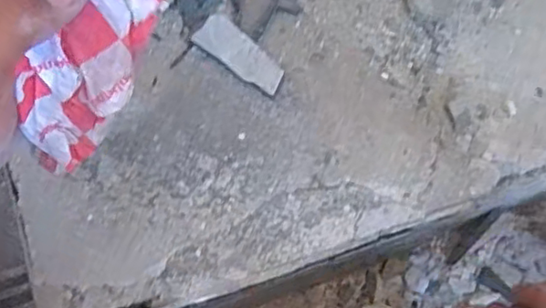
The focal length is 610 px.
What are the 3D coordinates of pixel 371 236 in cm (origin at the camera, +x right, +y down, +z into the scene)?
(6.5, 5.5, 41.3)

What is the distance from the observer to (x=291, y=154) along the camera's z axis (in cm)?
43.2

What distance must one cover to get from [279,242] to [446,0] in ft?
0.76

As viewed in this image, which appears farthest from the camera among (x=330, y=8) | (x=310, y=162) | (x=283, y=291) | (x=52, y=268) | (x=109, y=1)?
(x=283, y=291)

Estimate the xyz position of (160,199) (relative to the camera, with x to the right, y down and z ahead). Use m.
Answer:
(-0.077, 0.031, 0.414)

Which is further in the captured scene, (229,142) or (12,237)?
(229,142)

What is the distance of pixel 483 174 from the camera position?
43.2cm

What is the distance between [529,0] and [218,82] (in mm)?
249

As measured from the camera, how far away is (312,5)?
0.48 metres

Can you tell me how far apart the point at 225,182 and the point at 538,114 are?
0.23 metres

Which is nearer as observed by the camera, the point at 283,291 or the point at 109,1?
the point at 109,1

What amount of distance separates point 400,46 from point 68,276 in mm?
291

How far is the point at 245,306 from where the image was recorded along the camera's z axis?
0.55 metres

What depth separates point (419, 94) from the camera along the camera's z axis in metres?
0.46

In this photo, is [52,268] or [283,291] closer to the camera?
[52,268]

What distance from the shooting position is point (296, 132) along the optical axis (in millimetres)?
438

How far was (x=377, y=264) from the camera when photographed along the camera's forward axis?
1.867 feet

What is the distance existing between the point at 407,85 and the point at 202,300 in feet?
0.71

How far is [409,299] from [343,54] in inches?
9.30

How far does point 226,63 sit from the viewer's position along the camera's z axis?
1.494 ft

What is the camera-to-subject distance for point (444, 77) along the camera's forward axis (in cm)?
46.2

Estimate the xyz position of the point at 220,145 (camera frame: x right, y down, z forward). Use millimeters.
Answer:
(-37, -6, 433)

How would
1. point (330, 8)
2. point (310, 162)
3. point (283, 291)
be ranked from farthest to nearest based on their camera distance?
point (283, 291)
point (330, 8)
point (310, 162)
